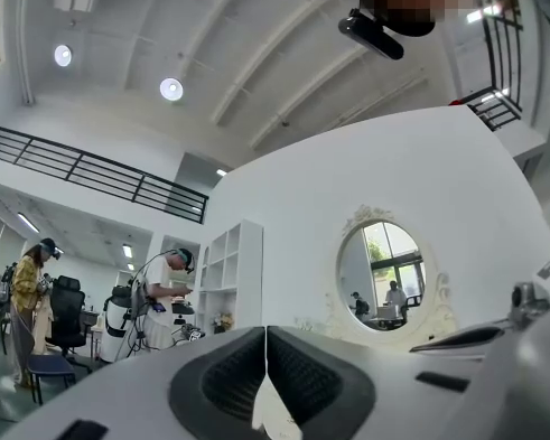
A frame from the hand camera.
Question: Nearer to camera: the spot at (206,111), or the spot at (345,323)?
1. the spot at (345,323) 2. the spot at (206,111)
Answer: 1. the spot at (345,323)

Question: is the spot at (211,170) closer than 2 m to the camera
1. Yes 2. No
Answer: 2. No

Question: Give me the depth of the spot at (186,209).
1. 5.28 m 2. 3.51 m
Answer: 2. 3.51 m

